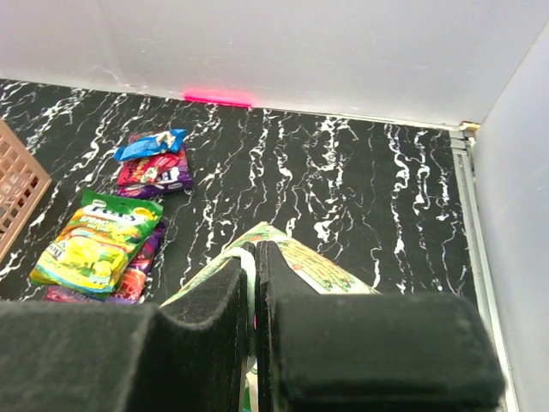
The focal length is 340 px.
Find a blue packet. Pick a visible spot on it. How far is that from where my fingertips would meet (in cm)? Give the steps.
Where the fingertips would meet: at (256, 247), depth ≈ 14.9 cm
Blue packet: at (157, 143), depth ≈ 56.9 cm
Forward = object depth − fingertip depth = 56.9 − 14.9 = 42.0 cm
Right of the fingertips ≈ -19.1 cm
Down from the fingertips ≈ -12.7 cm
Distance = √(forward² + right² + down²) = √(42.0² + (-19.1)² + (-12.7)²) = 47.9 cm
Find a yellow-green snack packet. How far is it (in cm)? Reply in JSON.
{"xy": [107, 231], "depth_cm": 47.7}
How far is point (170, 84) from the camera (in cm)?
76.0
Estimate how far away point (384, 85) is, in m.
0.674
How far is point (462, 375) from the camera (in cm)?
3.0
